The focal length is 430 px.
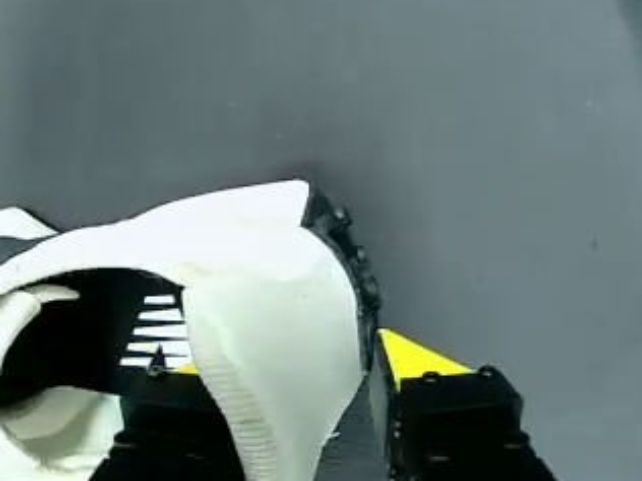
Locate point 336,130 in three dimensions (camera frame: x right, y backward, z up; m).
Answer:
(0.007, -0.182, 0.048)

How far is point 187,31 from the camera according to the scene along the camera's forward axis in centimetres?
17.8

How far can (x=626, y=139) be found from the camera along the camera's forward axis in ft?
0.579

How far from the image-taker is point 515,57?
6.88 inches

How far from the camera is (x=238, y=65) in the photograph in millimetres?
180

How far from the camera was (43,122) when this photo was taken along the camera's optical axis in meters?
0.185

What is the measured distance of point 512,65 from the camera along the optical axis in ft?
0.575

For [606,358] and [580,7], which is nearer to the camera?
[580,7]

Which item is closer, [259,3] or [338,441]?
[259,3]

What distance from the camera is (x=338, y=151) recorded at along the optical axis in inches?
7.19

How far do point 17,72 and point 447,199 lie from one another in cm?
24.1

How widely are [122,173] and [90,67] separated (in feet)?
0.195

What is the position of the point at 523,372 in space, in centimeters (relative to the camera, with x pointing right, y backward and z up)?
(10.0, -19.2, -7.0)

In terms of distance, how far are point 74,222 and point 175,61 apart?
0.095 meters

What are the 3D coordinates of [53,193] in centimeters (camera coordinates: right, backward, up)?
(-13.8, -18.9, 1.9)

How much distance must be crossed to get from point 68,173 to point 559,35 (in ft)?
0.852

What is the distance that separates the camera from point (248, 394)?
75mm

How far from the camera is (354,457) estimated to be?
0.199 m

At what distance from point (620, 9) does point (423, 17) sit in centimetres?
12.2

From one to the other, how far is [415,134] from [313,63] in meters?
0.056
